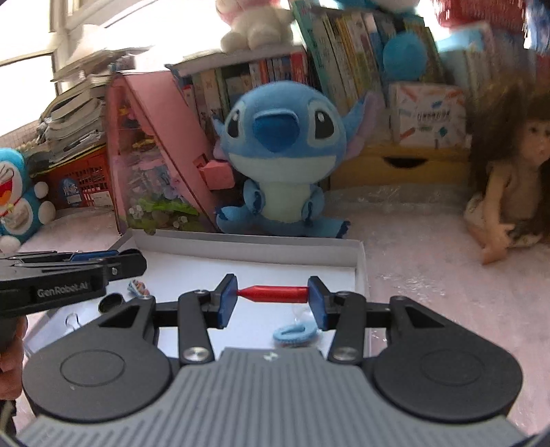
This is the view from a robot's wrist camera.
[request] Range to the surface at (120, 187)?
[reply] Close to 33 centimetres.
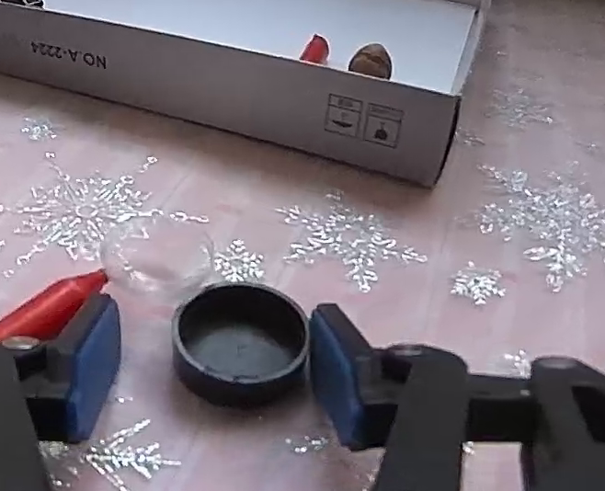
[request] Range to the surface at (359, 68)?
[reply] Close to 29 centimetres.
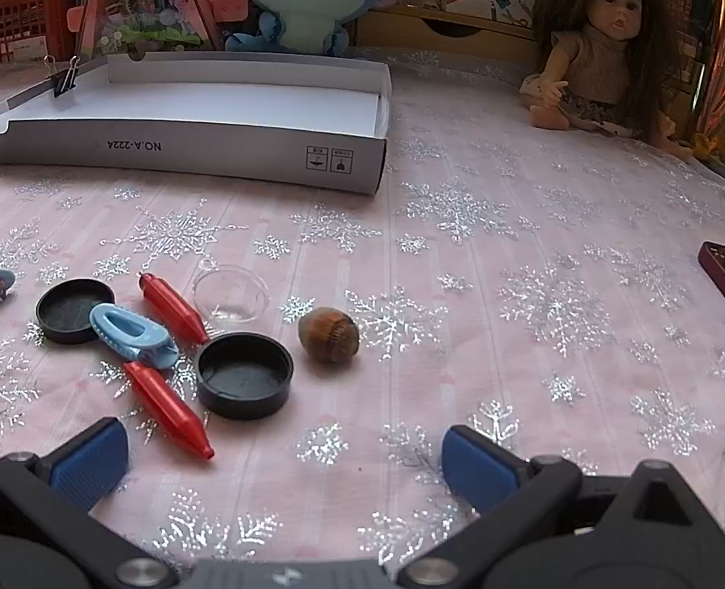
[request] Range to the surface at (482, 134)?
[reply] Close to 41 centimetres.
